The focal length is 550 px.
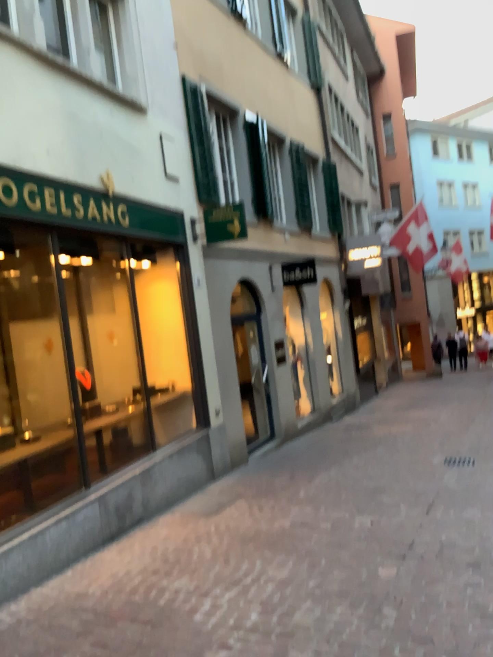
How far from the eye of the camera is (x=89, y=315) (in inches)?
195

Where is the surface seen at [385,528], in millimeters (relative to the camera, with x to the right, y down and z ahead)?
(1102, 1635, 4328)

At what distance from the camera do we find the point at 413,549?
3883mm

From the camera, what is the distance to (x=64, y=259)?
4699 mm

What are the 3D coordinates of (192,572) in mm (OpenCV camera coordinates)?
(-368, 1750, 3826)

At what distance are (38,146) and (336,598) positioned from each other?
383 centimetres

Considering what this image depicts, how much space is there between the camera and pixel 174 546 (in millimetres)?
4371

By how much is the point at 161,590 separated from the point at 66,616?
0.59m

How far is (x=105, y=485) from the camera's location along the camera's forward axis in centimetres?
475

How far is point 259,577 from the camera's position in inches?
143

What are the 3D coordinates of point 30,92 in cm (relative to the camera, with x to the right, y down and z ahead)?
(-167, -178, 426)

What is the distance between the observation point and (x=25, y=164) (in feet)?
13.8

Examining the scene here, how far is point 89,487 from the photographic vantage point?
4738 mm

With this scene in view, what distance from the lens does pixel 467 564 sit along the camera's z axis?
356 cm
